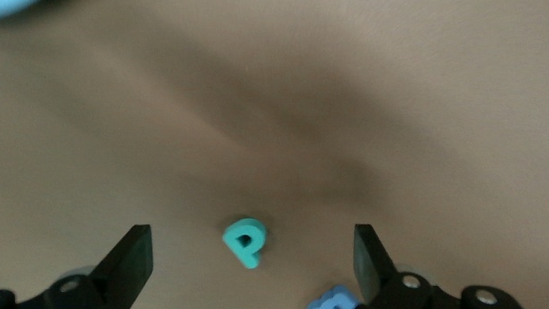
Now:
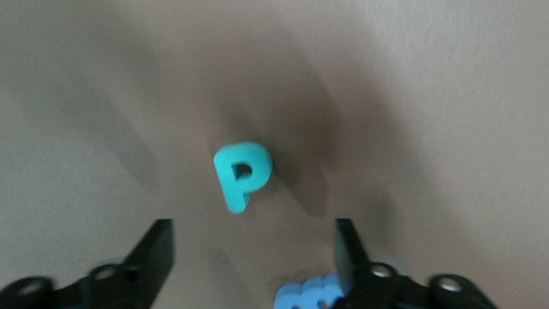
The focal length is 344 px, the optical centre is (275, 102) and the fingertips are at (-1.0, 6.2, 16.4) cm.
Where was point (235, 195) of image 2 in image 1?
[247, 256]
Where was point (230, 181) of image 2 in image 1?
[239, 248]
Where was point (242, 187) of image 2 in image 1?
[249, 250]
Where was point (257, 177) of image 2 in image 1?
[258, 241]
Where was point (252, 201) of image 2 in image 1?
[262, 256]
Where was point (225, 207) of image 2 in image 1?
[242, 266]
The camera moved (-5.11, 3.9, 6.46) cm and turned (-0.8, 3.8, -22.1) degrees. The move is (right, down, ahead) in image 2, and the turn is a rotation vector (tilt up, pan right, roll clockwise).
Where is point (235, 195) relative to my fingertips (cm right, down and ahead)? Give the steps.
Same point in image 1: (247, 256)
Lens distortion: small
With the camera's turn undone = (247, 256) rotated by (0.8, -3.8, 22.1) degrees = (169, 226)
Parallax in x = 169 - 235 = -66 px
Pixels from centre = 169 - 275 = -106 px
Depth = (focal length · move right - pixels from centre · move ahead) / parallax = (344 · (-5.11) - (-106) · 6.46) / (-66) = (-1757.84 - (-684.76)) / (-66) = -1073.08 / (-66) = 16.3 cm
Right of the camera = (x - centre x) · depth / focal length = (235 - 275) · 16.3 / 344 = -1.9 cm
Down from the camera = (y - centre y) · depth / focal length = (195 - 102) · 16.3 / 344 = 4.4 cm
From the fingertips = (right, down, depth) - fingertips = (-1.9, 4.4, 16.3) - (-1.0, 6.2, 16.4) = (-0.9, -1.8, -0.1) cm
Would the fingertips close on that exact spot? maybe
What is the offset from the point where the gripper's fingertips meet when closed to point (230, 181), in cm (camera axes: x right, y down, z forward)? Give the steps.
Same point in image 1: (239, 248)
Lens distortion: small
With the camera's turn undone = (239, 248) rotated by (0.8, -3.8, 22.1) degrees = (164, 216)
Parallax in x = 164 - 230 = -66 px
Pixels from centre = 164 - 275 = -111 px
Depth = (focal length · move right - pixels from centre · move ahead) / parallax = (344 · (-5.11) - (-111) · 6.46) / (-66) = (-1757.84 - (-717.06)) / (-66) = -1040.78 / (-66) = 15.8 cm
Right of the camera = (x - centre x) · depth / focal length = (230 - 275) · 15.8 / 344 = -2.1 cm
Down from the camera = (y - centre y) · depth / focal length = (181 - 102) · 15.8 / 344 = 3.6 cm
From the fingertips = (right, down, depth) - fingertips = (-2.1, 3.6, 15.8) - (-1.0, 6.2, 16.4) = (-1.1, -2.6, -0.6) cm
Would the fingertips close on that exact spot? no
